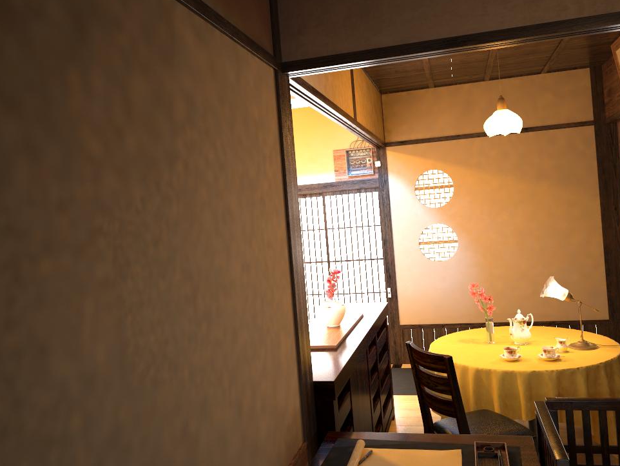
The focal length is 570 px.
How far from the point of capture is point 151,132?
1478mm

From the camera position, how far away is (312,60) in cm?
259

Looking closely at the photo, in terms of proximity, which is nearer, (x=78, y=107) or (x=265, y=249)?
(x=78, y=107)

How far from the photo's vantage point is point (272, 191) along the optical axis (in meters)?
2.42

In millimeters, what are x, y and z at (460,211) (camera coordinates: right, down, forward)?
(1640, -237, 6232)

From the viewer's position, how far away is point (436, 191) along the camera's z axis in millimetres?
16904

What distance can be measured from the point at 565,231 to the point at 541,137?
1010 millimetres

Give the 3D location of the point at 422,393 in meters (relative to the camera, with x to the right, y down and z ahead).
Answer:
(0.68, 0.96, 3.47)

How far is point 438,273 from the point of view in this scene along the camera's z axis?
6.33 m

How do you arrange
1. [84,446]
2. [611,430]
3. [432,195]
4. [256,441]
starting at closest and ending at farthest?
[84,446]
[256,441]
[611,430]
[432,195]

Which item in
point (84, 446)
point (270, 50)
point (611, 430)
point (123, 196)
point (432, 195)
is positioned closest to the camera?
point (84, 446)

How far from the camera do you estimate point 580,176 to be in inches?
233

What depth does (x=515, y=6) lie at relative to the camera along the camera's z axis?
7.78 ft

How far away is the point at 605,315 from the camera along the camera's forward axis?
593 centimetres

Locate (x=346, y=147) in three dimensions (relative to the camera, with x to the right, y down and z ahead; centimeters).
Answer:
(42, -98, 650)

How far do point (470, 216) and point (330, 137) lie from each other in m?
1.80

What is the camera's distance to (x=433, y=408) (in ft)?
10.9

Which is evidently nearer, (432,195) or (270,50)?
(270,50)

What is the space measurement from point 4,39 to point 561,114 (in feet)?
19.4

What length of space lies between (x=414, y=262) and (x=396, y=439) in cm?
399

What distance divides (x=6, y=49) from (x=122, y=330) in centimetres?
63

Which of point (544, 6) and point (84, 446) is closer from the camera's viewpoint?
point (84, 446)

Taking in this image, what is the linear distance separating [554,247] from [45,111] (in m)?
5.81
